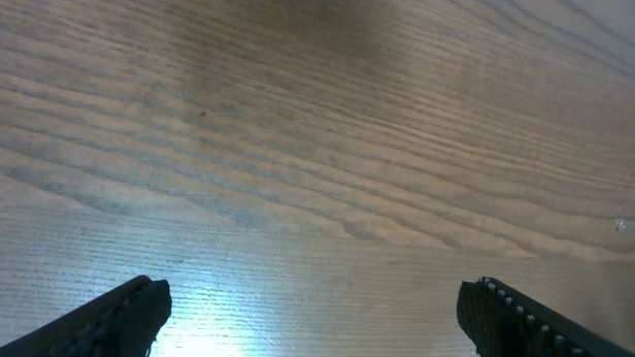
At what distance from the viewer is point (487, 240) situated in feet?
0.986

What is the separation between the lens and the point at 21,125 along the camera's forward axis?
188 mm

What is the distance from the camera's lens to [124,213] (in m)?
0.209

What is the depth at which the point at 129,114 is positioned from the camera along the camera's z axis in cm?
20.5

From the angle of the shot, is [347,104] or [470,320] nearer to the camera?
[470,320]

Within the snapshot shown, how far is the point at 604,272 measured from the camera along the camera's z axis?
354 mm

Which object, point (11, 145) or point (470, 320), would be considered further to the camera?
point (11, 145)

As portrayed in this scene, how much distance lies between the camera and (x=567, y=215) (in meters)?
0.329

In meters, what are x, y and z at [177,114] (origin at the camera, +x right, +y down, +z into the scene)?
(-0.089, -0.041, 0.213)

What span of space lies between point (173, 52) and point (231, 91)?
42 millimetres

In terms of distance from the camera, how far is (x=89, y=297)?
0.682ft

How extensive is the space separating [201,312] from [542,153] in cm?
32.3

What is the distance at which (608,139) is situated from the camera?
33.6cm

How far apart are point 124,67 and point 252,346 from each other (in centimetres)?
20.7

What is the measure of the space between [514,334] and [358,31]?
220 millimetres

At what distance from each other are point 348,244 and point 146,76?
0.180m

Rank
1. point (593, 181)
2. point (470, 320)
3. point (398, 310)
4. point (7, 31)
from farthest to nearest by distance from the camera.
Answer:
point (593, 181), point (398, 310), point (7, 31), point (470, 320)

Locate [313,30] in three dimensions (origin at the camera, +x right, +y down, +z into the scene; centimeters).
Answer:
(-0.3, -10.4, 23.5)

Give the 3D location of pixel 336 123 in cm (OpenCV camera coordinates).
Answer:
(1.4, -4.0, 24.6)

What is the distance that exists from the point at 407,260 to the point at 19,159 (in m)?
0.273

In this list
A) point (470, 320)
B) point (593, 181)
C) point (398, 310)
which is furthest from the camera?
point (593, 181)

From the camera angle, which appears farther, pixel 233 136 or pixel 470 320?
pixel 233 136

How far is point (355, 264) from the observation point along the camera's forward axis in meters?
0.262
